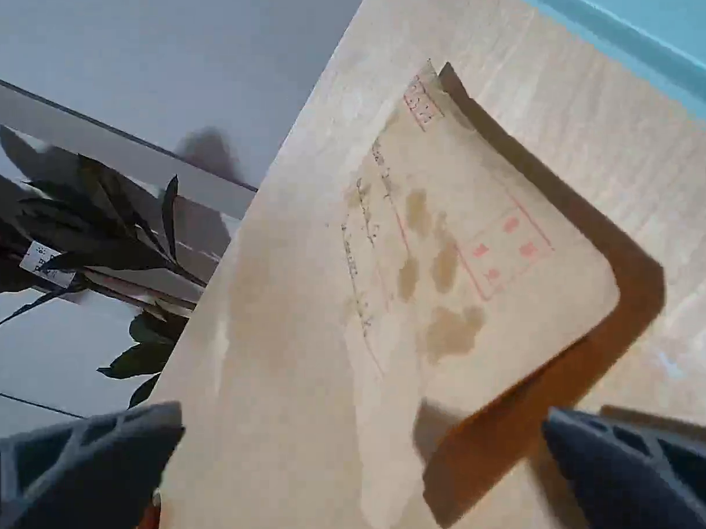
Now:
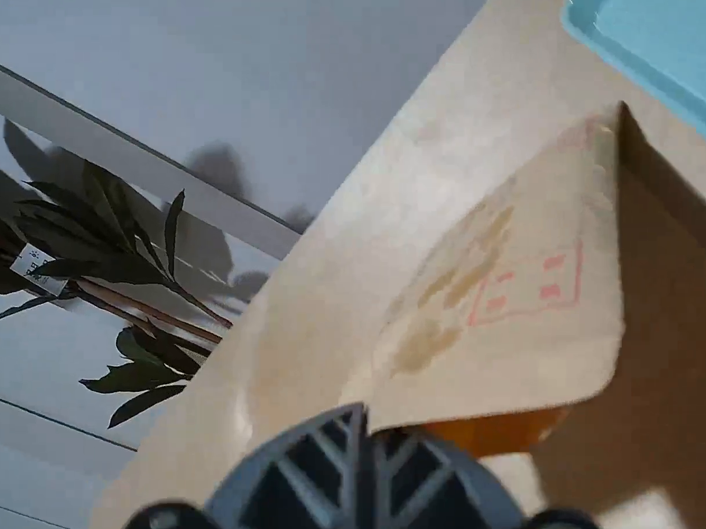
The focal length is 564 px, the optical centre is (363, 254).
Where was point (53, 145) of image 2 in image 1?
[47, 145]
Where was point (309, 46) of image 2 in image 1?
[281, 23]
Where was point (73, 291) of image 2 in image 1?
[82, 282]
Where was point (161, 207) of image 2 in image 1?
[157, 194]
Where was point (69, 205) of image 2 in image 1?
[67, 199]
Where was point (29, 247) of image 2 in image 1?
[35, 244]
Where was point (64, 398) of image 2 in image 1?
[86, 394]
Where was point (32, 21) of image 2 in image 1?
[15, 29]
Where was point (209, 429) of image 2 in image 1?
[197, 355]
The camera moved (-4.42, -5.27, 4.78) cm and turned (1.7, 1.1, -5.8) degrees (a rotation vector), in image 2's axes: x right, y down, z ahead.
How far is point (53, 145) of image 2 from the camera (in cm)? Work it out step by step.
Same point in image 1: (47, 145)
Lens distortion: too large to triangulate
Estimated depth ~ 130.0 cm
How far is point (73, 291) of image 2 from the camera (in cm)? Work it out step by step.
Same point in image 1: (82, 282)
Lens distortion: too large to triangulate
Estimated depth ~ 136.0 cm
